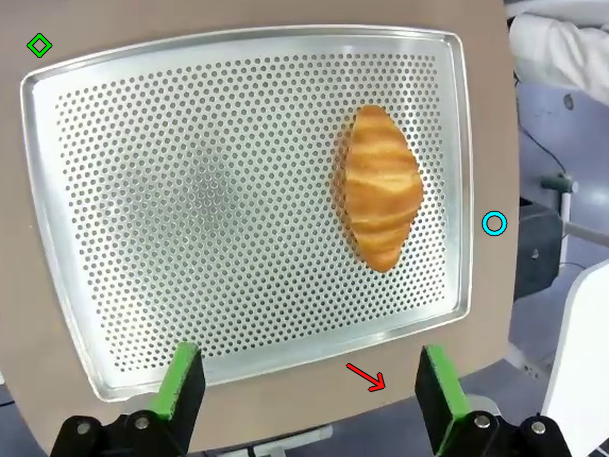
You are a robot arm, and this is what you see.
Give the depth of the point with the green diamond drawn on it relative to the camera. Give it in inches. 9.7 inches.
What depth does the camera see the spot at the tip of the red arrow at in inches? 16.0 inches.
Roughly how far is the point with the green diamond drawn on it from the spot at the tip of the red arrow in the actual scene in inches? 19.2 inches.
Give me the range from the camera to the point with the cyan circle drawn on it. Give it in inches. 15.7 inches.
